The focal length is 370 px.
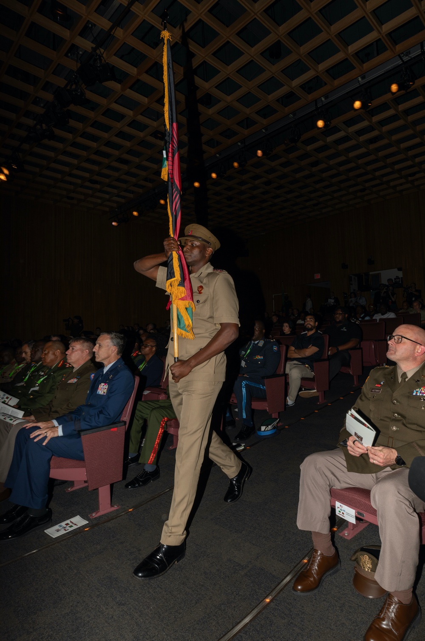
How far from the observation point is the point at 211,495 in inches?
95.6

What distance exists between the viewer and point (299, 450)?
3.05 m

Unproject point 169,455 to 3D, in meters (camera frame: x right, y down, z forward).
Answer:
(-0.38, 1.18, 3.22)

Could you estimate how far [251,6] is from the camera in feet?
17.9

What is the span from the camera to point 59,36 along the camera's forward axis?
6234mm

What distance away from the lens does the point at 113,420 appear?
2328 millimetres

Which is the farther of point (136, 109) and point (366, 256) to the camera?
point (366, 256)

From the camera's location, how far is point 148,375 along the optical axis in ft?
13.9

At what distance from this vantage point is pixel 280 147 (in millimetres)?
9453

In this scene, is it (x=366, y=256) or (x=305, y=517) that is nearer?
(x=305, y=517)

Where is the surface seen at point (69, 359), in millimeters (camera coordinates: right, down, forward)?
(-1111, 305, 2857)

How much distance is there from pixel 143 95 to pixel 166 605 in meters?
8.37

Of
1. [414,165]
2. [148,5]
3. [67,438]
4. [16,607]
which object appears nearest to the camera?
[16,607]

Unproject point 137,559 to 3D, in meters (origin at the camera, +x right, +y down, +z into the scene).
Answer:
(-0.37, 1.18, 1.82)

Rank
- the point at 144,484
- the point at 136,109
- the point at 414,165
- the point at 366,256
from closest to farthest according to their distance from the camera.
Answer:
the point at 144,484
the point at 136,109
the point at 414,165
the point at 366,256

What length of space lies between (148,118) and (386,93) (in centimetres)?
514

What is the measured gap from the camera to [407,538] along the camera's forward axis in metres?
1.31

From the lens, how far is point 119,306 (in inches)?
561

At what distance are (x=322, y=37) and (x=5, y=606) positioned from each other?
789 cm

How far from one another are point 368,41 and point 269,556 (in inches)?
297

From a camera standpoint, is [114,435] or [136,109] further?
[136,109]

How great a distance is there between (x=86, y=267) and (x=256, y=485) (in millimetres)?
12446

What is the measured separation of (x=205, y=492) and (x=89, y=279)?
482 inches
